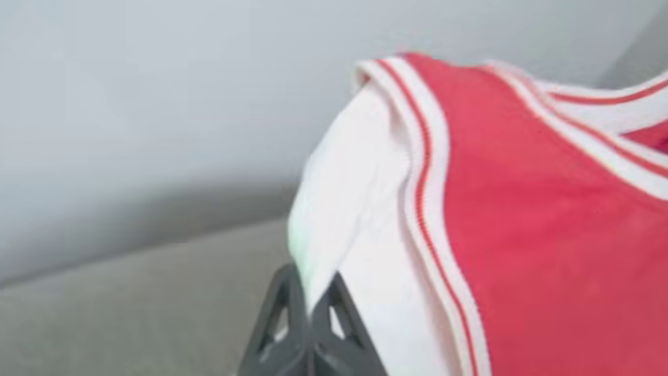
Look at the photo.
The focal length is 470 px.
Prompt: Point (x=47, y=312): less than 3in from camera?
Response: no

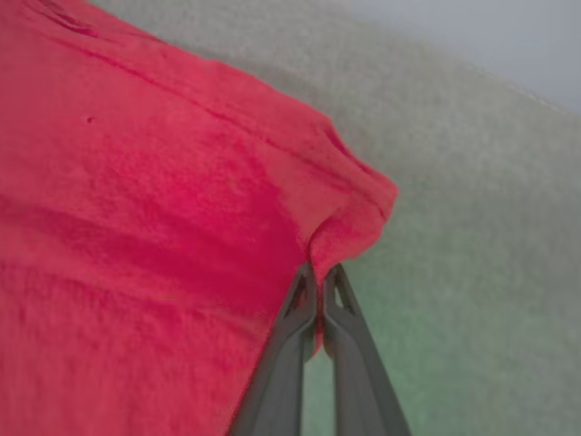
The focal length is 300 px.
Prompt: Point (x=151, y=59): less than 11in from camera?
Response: yes

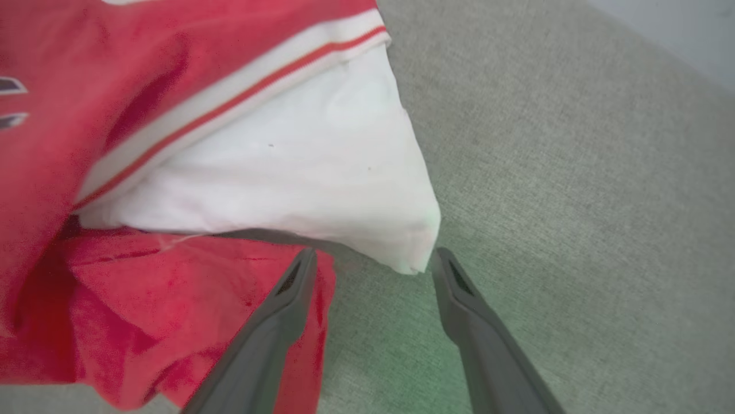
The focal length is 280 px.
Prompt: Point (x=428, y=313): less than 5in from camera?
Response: no

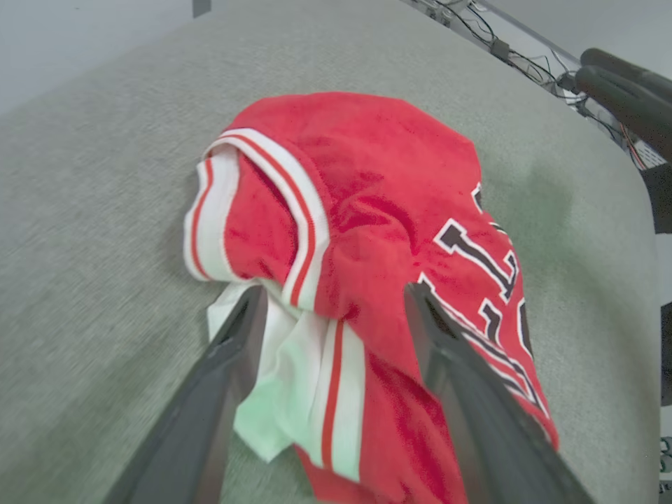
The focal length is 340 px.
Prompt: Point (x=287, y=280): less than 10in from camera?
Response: yes

